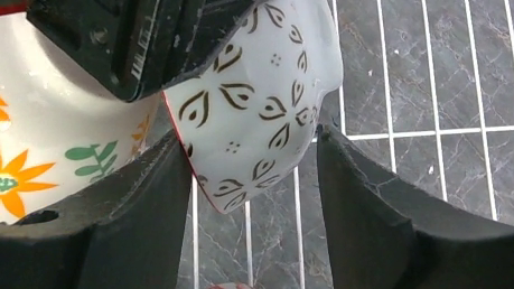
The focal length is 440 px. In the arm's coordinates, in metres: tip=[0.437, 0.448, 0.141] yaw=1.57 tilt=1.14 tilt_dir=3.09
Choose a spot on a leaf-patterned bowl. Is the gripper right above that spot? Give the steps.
Leaf-patterned bowl: pixel (245, 115)
Spot straight below the gripper: (254, 138)
Gap right in the picture ≈ -0.006 m
Gap up in the picture ≈ 0.003 m
Picture right, in the arm's axes = (cos(yaw), sin(yaw)) = (cos(1.57), sin(1.57)) = (0.001, 1.000)
Picture up, in the arm's axes = (-sin(yaw), cos(yaw)) = (-1.000, 0.001)
Move = gap right × picture right + gap up × picture up = -0.006 × (0.001, 1.000) + 0.003 × (-1.000, 0.001) = (-0.003, -0.006) m
New position = tip + move = (0.437, 0.448) + (-0.003, -0.006) = (0.434, 0.442) m
Distance to move = √((-0.003)² + (-0.006)²) = 0.007 m
Lined up (within 0.02 m)? 0.007 < 0.02, so yes
